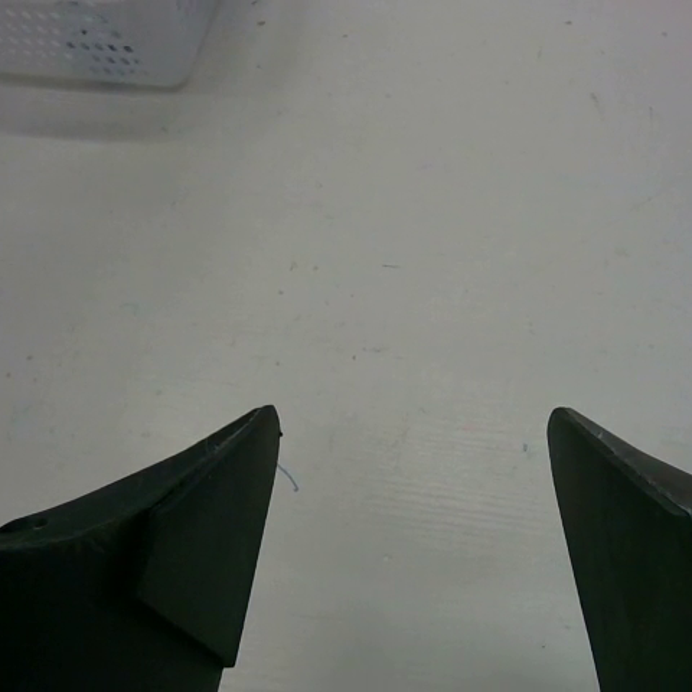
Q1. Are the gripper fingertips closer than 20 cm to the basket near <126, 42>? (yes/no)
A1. No

